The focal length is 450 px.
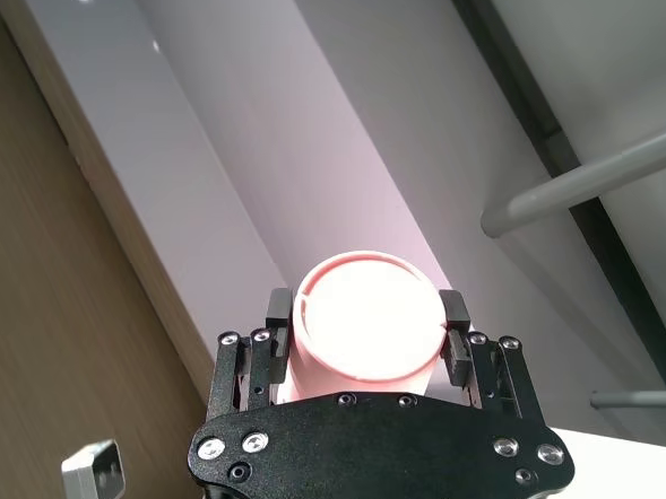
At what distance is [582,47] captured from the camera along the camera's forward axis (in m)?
0.732

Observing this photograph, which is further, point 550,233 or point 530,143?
point 530,143

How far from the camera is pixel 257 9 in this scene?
0.752 metres

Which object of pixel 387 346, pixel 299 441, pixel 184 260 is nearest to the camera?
pixel 299 441

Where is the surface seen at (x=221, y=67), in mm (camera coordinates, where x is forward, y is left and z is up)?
(919, 232, 378)

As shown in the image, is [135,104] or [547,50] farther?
[135,104]

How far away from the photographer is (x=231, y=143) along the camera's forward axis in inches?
40.26

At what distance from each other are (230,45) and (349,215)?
1.354 feet

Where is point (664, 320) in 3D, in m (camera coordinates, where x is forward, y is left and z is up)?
(0.834, -0.629, -0.134)

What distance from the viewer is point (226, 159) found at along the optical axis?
107.6 cm

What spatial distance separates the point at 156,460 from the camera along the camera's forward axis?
90.2cm

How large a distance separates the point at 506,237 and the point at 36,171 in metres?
0.993

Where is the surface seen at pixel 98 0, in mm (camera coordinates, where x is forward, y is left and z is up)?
(1101, 582, 621)

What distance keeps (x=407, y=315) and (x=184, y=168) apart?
39.98 inches

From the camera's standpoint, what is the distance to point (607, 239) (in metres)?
0.865

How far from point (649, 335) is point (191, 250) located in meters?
0.964

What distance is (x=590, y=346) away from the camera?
0.771 meters

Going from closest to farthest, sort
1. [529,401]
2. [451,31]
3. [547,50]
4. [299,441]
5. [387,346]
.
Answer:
[299,441], [529,401], [387,346], [547,50], [451,31]

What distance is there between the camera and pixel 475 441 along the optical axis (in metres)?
0.105

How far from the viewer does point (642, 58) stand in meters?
0.678

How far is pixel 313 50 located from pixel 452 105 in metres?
0.280

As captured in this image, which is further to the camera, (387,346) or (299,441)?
(387,346)

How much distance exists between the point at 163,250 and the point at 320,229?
0.365m
